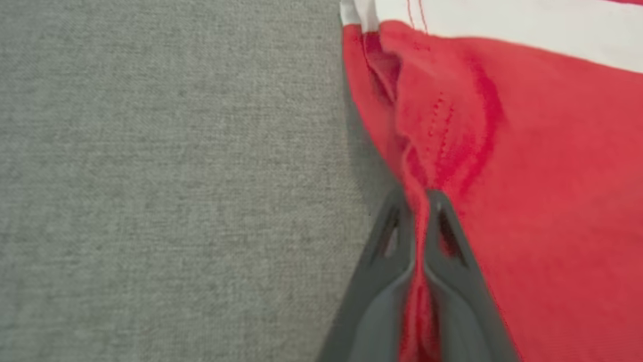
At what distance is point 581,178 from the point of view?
119mm

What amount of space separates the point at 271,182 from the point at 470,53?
0.256 ft

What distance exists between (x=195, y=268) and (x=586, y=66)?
14.4cm

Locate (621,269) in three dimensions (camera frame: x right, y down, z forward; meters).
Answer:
(0.080, 0.024, 0.104)

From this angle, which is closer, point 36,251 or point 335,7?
point 36,251

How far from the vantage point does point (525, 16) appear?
0.156 meters

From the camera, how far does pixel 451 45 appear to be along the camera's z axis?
0.464 feet

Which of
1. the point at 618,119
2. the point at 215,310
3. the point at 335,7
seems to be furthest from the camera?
the point at 335,7

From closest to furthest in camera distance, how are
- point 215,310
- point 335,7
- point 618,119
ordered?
point 215,310, point 618,119, point 335,7

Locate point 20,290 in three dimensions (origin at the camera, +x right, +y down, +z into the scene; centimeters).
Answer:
(-6.6, 2.4, 10.7)

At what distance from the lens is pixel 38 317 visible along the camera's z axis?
0.340 ft

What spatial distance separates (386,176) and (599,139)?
0.071m

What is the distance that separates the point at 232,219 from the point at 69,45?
8.2 cm

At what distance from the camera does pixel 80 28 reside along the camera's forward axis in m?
0.152

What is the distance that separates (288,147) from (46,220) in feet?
0.201

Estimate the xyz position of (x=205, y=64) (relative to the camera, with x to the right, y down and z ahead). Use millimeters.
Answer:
(-36, -37, 145)

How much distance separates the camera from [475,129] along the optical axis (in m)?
0.123

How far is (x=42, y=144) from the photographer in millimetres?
127

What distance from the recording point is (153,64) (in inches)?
5.68

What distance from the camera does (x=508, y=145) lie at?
123 millimetres

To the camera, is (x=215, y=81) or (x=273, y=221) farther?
(x=215, y=81)

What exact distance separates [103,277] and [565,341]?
0.361 feet

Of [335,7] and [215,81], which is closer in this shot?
[215,81]
